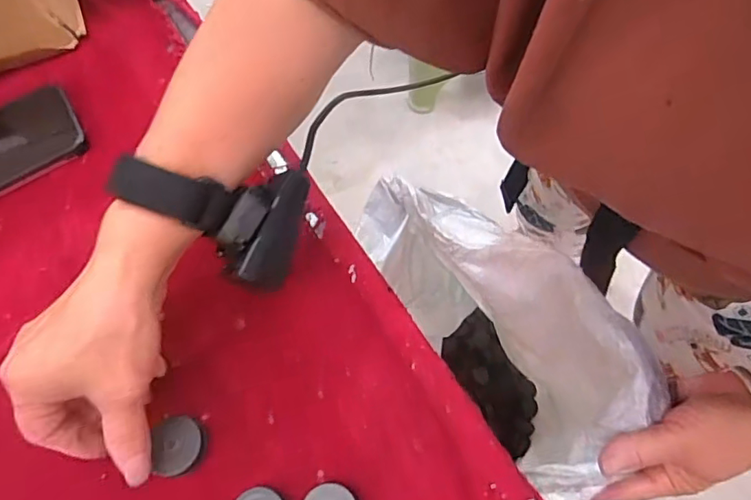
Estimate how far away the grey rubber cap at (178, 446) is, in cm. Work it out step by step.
Edge pixels: (177, 415), (177, 477)
Real size ≈ 3.7 cm
Size in pixels = 477 - 415 = 62 px
Focal length ≈ 540 px
Depth = focal length · real size / size in pixels = 540 · 3.7 / 62 = 32.2 cm
